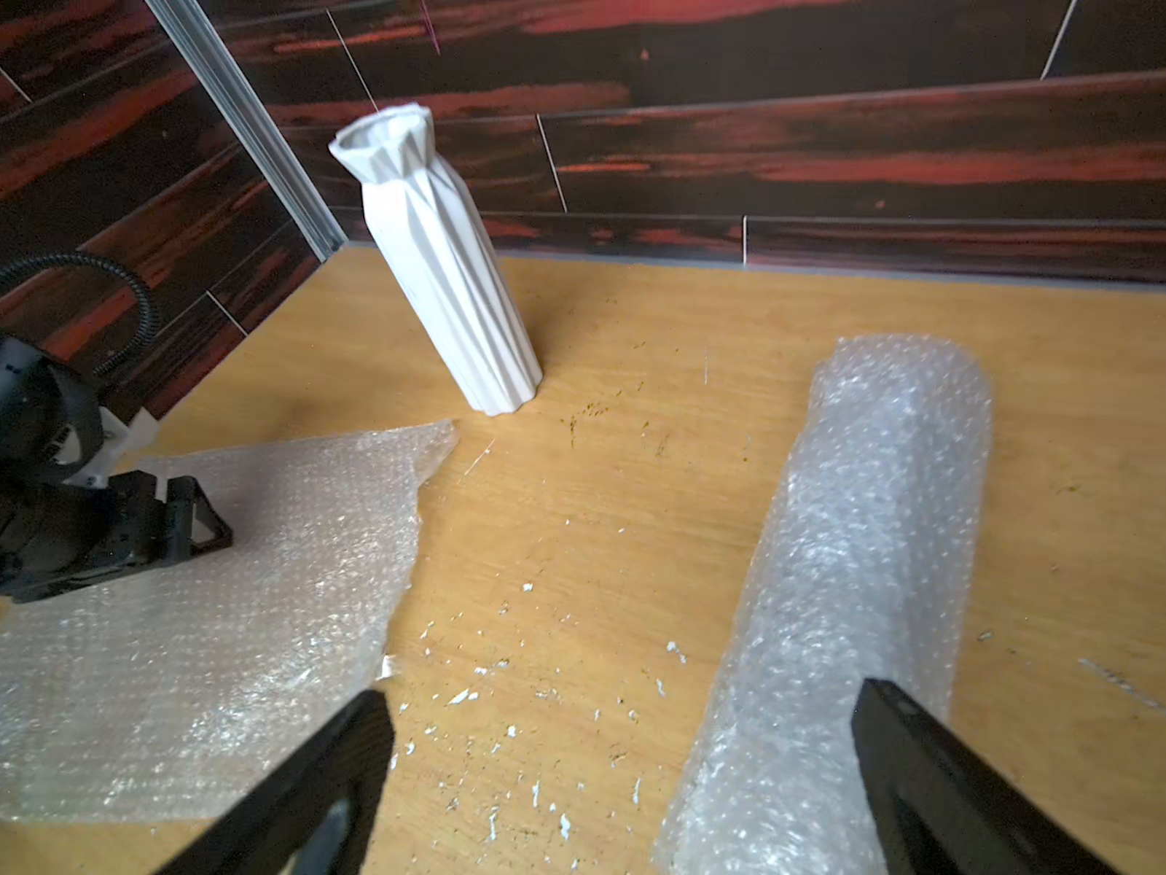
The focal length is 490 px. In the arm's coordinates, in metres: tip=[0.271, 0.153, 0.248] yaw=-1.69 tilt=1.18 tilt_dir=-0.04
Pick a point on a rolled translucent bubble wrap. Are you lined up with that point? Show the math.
Rolled translucent bubble wrap: at (882, 531)
Spot straight below the gripper: (683, 815)
Error right in the picture ≈ 0.111 m
Error up in the picture ≈ 0.103 m
Picture right, in the arm's axes = (cos(yaw), sin(yaw)) = (cos(-1.69), sin(-1.69)) = (-0.119, -0.993)
Picture up, in the arm's axes = (-sin(yaw), cos(yaw)) = (0.993, -0.119)
Move = error right × picture right + error up × picture up = 0.111 × (-0.119, -0.993) + 0.103 × (0.993, -0.119) = (0.089, -0.122) m
New position = tip + move = (0.271, 0.153) + (0.089, -0.122) = (0.360, 0.031) m
Distance to move = √(0.089² + (-0.122)²) = 0.151 m
Lined up (within 0.02 m)? 0.151 ≥ 0.02, so no
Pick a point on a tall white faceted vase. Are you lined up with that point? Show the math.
Tall white faceted vase: at (447, 279)
Spot straight below the gripper: (683, 815)
Error right in the picture ≈ -0.151 m
Error up in the picture ≈ 0.308 m
Picture right, in the arm's axes = (cos(yaw), sin(yaw)) = (cos(-1.69), sin(-1.69)) = (-0.119, -0.993)
Picture up, in the arm's axes = (-sin(yaw), cos(yaw)) = (0.993, -0.119)
Move = error right × picture right + error up × picture up = -0.151 × (-0.119, -0.993) + 0.308 × (0.993, -0.119) = (0.324, 0.113) m
New position = tip + move = (0.271, 0.153) + (0.324, 0.113) = (0.595, 0.266) m
Distance to move = √(0.324² + 0.113²) = 0.343 m
Lined up (within 0.02 m)? 0.343 ≥ 0.02, so no
